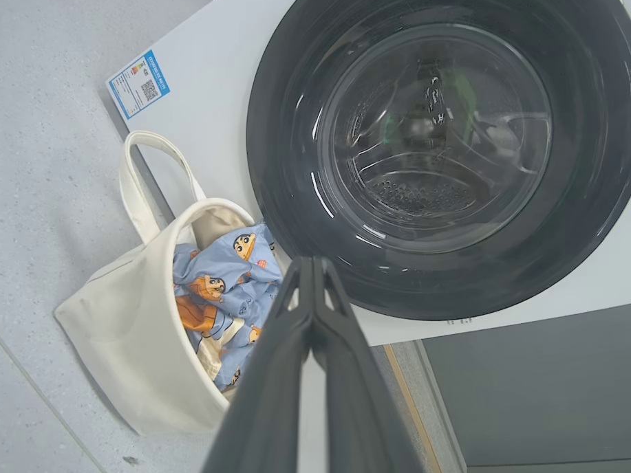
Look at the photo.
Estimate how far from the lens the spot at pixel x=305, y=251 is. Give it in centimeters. 55.0cm
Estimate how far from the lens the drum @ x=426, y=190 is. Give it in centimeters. 53.2cm
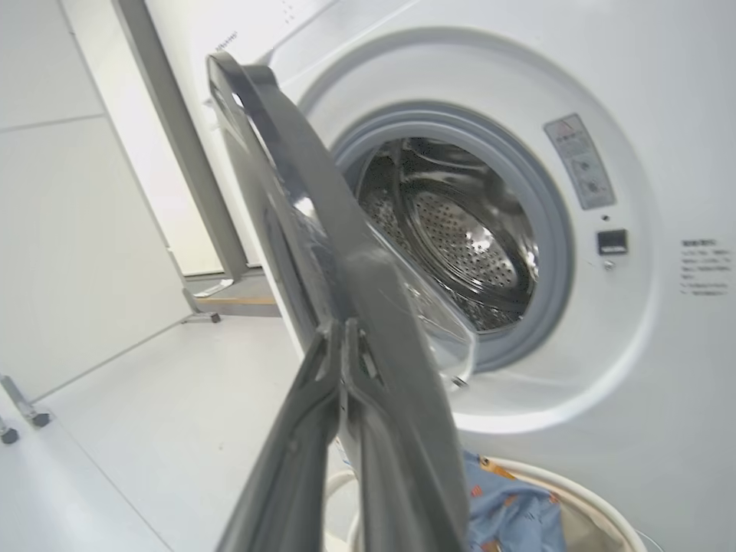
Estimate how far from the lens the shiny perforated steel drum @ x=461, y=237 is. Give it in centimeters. 91.7cm
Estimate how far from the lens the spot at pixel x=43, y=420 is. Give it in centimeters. 155.5cm
